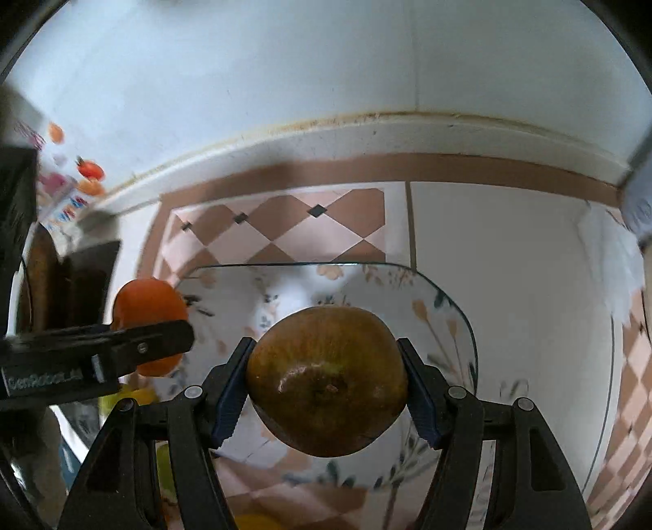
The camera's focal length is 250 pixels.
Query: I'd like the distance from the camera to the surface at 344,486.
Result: 14 cm
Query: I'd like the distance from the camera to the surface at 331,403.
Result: 8 cm
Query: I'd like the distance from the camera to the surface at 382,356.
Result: 8 cm
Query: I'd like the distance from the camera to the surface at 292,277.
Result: 20 cm
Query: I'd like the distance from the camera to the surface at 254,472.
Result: 16 cm
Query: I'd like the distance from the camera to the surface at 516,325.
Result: 15 cm
